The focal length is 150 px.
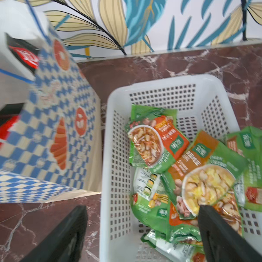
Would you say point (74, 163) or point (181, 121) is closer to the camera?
point (74, 163)

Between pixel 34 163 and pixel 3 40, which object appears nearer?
pixel 34 163

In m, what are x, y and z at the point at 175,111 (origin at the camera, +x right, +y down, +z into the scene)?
(0.125, -0.051, 0.398)

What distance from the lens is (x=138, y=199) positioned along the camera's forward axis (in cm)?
32.7

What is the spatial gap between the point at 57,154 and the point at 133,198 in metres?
0.191

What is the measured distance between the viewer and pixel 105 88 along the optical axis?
0.522 metres

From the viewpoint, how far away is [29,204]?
41.7 centimetres

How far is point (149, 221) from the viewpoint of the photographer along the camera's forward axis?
11.68 inches

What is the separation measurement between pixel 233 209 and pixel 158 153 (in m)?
0.178

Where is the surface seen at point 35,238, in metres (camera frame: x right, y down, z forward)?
(-0.230, 0.244, 0.378)

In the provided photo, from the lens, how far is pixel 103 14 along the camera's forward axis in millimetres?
477

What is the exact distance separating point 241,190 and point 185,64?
0.399 meters

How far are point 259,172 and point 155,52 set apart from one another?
494 millimetres

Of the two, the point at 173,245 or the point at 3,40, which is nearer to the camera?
the point at 173,245

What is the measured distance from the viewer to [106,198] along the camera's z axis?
273mm

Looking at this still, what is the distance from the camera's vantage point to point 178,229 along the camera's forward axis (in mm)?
250

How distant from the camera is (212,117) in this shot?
0.330m

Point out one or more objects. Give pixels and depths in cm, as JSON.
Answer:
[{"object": "bag", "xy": [53, 136], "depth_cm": 21.6}, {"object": "basket", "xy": [107, 158], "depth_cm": 30.3}]
